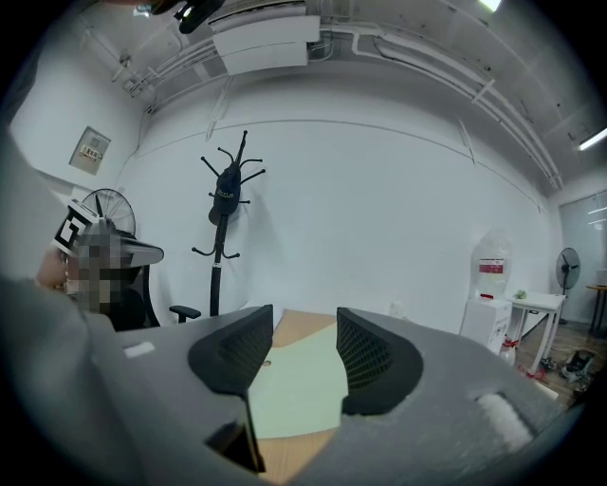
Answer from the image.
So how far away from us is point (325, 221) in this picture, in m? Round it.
0.84

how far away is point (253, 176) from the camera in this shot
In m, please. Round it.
0.70

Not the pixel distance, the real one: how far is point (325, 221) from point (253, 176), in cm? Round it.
48

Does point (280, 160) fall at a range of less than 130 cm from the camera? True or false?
True

